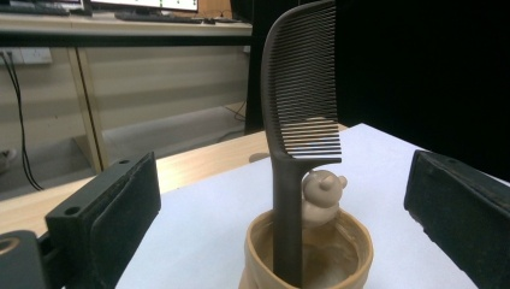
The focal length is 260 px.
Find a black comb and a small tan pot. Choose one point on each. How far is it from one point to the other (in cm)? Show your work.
Black comb: at (298, 57), depth ≈ 16.1 cm
Small tan pot: at (337, 243), depth ≈ 17.9 cm
Gap in the image plane ≈ 12.6 cm
Depth gap = 17.9 − 16.1 = 1.8 cm
Total distance = √(gap in the image plane² + depth gap²) = √(12.6² + 1.8²) = 12.7 cm
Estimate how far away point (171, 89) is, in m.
1.398
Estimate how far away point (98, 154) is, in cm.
128.3
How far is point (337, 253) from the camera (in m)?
0.182
